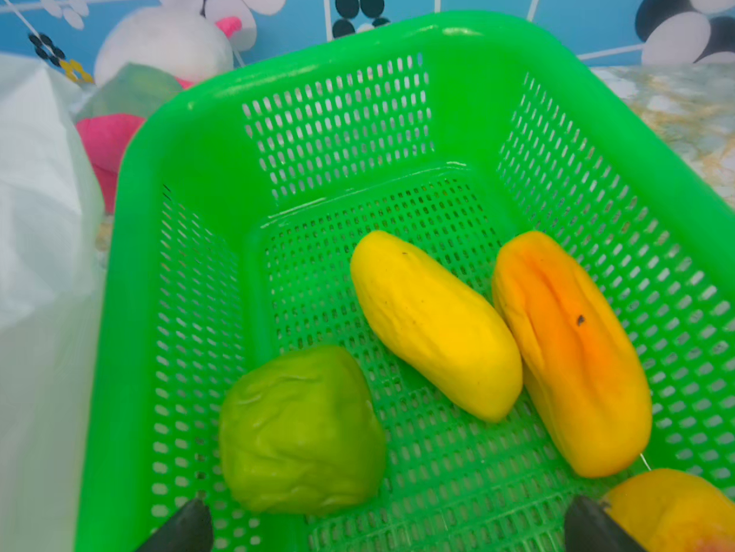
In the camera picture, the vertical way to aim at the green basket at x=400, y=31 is up.
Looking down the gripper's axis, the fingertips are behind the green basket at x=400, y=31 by 0.249m.
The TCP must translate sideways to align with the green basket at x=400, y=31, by 0.014m right.
